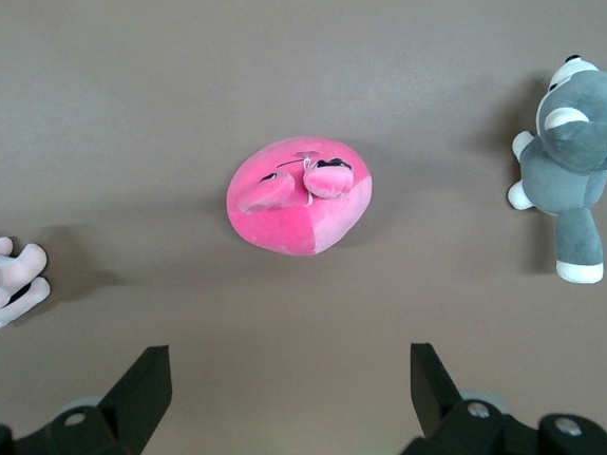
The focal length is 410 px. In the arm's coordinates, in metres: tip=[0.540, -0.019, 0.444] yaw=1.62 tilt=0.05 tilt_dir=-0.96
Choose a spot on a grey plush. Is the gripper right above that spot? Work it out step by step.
Grey plush: at (581, 154)
Going straight down, the gripper lands at: (318, 217)
Error right in the picture ≈ 0.296 m
Error up in the picture ≈ 0.068 m
Picture right, in the arm's axes = (cos(yaw), sin(yaw)) = (cos(1.62), sin(1.62)) = (-0.049, 0.999)
Picture up, in the arm's axes = (-sin(yaw), cos(yaw)) = (-0.999, -0.049)
Move = error right × picture right + error up × picture up = 0.296 × (-0.049, 0.999) + 0.068 × (-0.999, -0.049) = (-0.082, 0.292) m
New position = tip + move = (0.540, -0.019) + (-0.082, 0.292) = (0.458, 0.273) m
Distance to move = √((-0.082)² + 0.292²) = 0.303 m
Lined up (within 0.02 m)? 0.303 ≥ 0.02, so no
